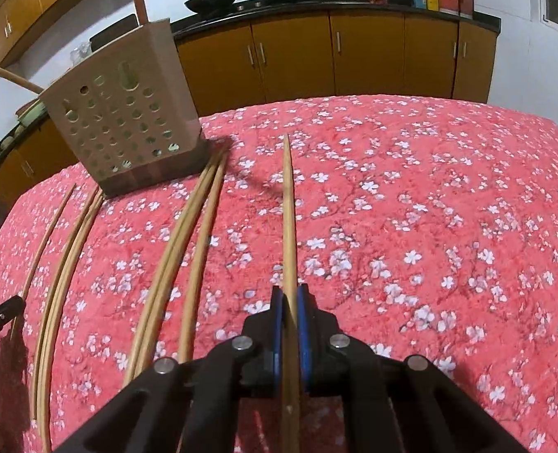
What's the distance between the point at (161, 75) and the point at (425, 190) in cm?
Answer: Around 21.9 cm.
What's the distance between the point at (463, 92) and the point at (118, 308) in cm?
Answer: Around 190.4 cm.
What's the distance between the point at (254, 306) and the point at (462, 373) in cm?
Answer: Around 11.8 cm.
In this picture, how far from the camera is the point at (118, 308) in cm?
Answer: The depth is 14.2 cm.
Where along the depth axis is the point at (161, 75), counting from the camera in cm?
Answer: Close to 15.1 cm.
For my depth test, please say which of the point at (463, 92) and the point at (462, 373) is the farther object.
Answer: I think the point at (463, 92).
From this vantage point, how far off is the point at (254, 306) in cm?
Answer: Maybe 13.2 cm.
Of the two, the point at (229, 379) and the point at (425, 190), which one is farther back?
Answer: The more distant is the point at (425, 190).
